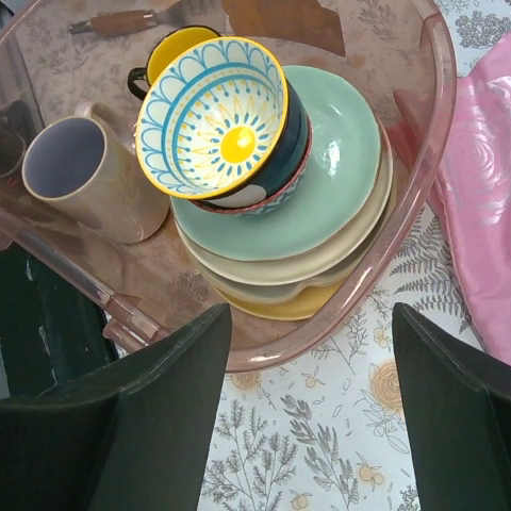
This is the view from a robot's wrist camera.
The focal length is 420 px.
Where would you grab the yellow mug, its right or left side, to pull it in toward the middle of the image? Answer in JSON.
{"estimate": "right"}

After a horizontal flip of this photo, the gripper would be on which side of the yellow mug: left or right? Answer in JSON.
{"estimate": "left"}

